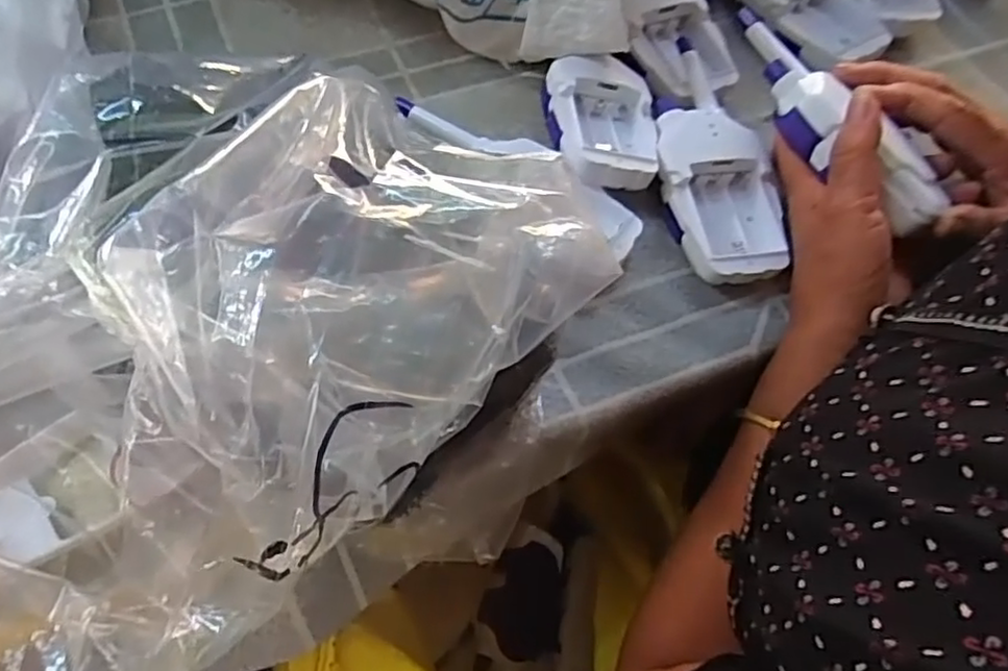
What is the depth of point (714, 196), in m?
0.39
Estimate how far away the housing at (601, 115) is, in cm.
42.8
